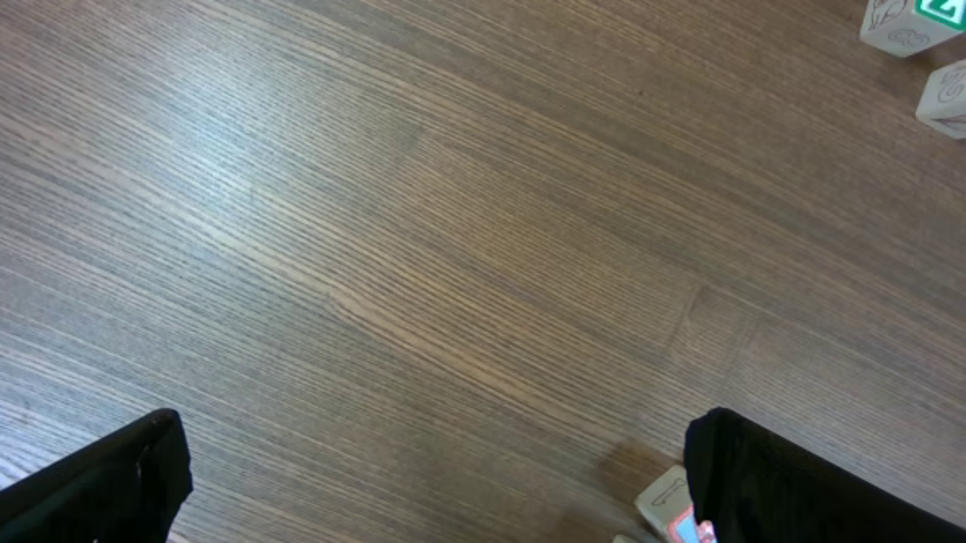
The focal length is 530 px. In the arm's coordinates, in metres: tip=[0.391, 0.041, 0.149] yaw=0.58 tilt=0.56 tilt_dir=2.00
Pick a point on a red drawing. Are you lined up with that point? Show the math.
Red drawing: at (892, 0)
Where the gripper would land: (411, 353)
Offset right in the image: about 0.250 m
Offset up in the image: about 0.186 m
Image right, in the arm's axes = (cos(yaw), sin(yaw)) = (cos(0.58), sin(0.58)) = (0.836, 0.548)
Image up, in the arm's axes = (-sin(yaw), cos(yaw)) = (-0.548, 0.836)
Move = offset right * image right + offset up * image up = 0.250 * (0.836, 0.548) + 0.186 * (-0.548, 0.836) = (0.107, 0.292) m
Target = tip + move = (0.391, 0.041) + (0.107, 0.292) = (0.498, 0.333) m
Distance to move = sqrt(0.107^2 + 0.292^2) = 0.311 m
Lined up (within 0.02 m)? 0.311 >= 0.02, so no
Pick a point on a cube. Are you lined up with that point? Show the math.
Cube: at (939, 112)
Where the gripper would land: (411, 353)
Offset right in the image: about 0.281 m
Offset up in the image: about 0.129 m
Image right, in the arm's axes = (cos(yaw), sin(yaw)) = (cos(0.58), sin(0.58)) = (0.836, 0.548)
Image up, in the arm's axes = (-sin(yaw), cos(yaw)) = (-0.548, 0.836)
Move = offset right * image right + offset up * image up = 0.281 * (0.836, 0.548) + 0.129 * (-0.548, 0.836) = (0.164, 0.262) m
Target = tip + move = (0.391, 0.041) + (0.164, 0.262) = (0.555, 0.303) m
Distance to move = sqrt(0.164^2 + 0.262^2) = 0.309 m
Lined up (within 0.02 m)? 0.309 >= 0.02, so no
